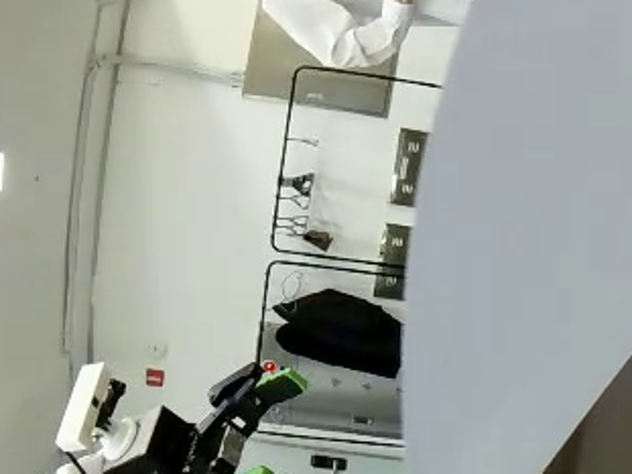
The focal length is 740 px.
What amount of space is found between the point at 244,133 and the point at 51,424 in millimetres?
2041

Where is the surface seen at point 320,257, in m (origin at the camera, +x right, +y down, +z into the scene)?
(0.022, 0.118, 4.325)

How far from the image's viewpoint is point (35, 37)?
3404 millimetres

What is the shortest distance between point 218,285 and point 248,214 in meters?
0.47

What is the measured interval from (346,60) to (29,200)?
2.30 meters

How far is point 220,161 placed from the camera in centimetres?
429.5

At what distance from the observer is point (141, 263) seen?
4.43m

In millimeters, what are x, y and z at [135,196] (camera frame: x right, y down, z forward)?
(-1094, -261, 4369)

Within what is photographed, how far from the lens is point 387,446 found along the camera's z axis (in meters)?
4.48

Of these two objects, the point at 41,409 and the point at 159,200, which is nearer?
the point at 41,409

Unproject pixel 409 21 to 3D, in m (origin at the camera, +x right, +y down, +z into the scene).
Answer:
(0.233, -0.578, 1.900)

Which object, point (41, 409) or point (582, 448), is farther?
point (41, 409)

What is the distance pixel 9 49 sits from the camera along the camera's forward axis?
3.18 m

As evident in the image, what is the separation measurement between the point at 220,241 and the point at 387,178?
1.05 metres

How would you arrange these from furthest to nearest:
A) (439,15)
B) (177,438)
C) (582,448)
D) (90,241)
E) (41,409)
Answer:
(90,241), (41,409), (439,15), (582,448), (177,438)

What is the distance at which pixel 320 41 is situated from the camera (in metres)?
1.95

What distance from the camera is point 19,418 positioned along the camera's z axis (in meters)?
3.68

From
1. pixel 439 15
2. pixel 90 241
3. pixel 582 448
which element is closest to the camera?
pixel 582 448

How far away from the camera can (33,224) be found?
3.71 metres

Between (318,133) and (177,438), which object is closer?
(177,438)

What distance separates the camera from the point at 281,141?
4247 millimetres

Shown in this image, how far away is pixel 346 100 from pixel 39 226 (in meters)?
1.84

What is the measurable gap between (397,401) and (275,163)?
1639mm
